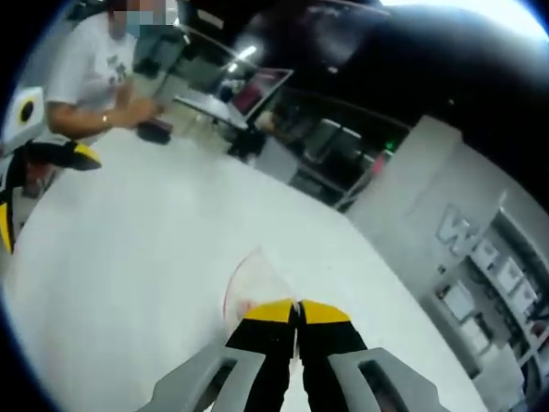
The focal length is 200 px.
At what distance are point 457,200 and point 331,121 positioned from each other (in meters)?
2.748

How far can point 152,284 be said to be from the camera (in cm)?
17.4

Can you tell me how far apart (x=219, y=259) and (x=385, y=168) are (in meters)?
2.730

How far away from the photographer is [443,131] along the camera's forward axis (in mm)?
1791

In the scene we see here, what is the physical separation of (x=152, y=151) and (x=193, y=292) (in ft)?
1.146

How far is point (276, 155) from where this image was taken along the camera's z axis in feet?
8.325

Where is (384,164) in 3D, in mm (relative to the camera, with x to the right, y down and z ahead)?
(1538, -598, 2420)

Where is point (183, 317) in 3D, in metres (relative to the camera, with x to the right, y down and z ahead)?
(-0.098, 0.116, 0.168)

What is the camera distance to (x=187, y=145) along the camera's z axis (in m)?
0.539

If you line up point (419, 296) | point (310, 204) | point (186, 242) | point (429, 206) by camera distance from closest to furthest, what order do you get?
point (186, 242) → point (310, 204) → point (419, 296) → point (429, 206)

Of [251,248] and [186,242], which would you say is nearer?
[186,242]

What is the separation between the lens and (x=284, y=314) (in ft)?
0.279

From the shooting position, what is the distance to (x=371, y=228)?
235.5 centimetres

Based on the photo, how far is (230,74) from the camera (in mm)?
3211

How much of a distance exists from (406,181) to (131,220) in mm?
2707

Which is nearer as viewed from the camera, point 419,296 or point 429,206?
point 419,296

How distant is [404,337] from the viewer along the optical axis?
0.350m
